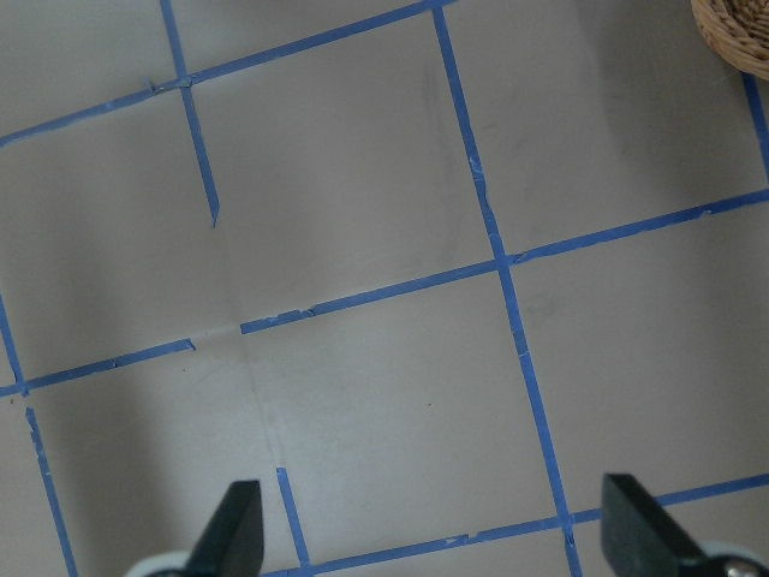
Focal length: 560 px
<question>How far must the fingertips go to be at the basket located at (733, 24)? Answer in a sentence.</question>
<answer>The basket located at (733, 24) sits 420 mm from the gripper's fingertips.</answer>
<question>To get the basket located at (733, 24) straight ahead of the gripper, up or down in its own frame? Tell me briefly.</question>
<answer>Go up.</answer>
